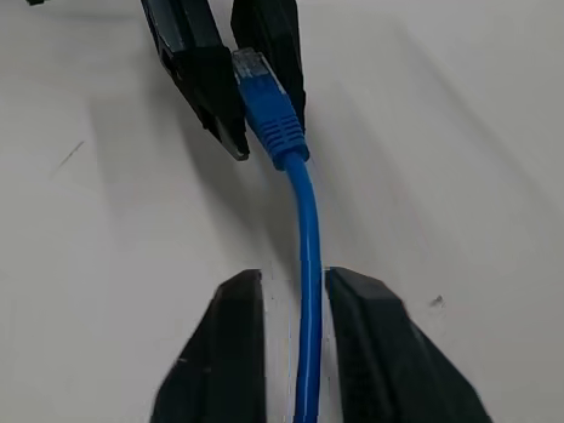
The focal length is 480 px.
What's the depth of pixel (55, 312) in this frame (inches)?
6.1 inches

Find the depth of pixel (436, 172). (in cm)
20.9 centimeters

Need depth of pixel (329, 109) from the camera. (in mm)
224 millimeters

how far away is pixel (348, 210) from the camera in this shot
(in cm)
19.2 centimeters

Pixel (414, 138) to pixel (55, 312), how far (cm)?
16.4 centimeters

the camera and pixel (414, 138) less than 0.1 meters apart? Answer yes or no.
no

